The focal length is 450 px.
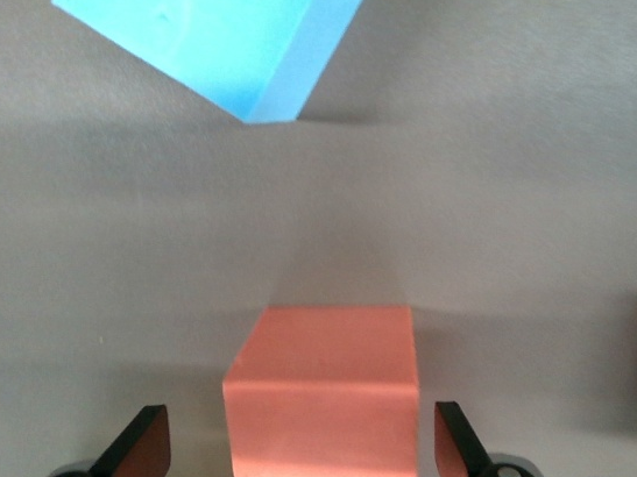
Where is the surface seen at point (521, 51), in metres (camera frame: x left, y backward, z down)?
(-0.071, -0.157, -0.066)

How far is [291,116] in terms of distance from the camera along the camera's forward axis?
0.549 feet

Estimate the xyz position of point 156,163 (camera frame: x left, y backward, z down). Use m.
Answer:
(0.067, -0.189, -0.031)

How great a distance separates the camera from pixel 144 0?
0.11 metres

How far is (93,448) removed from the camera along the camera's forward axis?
0.774ft

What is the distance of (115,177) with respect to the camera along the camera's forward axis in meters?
0.19

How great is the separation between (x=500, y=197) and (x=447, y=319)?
5.5 cm

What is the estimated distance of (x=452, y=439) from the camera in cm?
12.2

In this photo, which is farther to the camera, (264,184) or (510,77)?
(264,184)

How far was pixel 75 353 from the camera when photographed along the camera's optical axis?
221 millimetres

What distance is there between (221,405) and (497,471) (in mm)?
145

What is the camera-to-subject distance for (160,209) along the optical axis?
19.4cm

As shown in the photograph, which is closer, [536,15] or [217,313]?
[536,15]

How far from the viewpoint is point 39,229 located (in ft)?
0.68

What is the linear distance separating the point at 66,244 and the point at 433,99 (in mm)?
170

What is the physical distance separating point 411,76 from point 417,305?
0.297 feet

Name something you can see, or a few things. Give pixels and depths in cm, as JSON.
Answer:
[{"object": "orange block", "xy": [320, 414], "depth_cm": 13.6}]
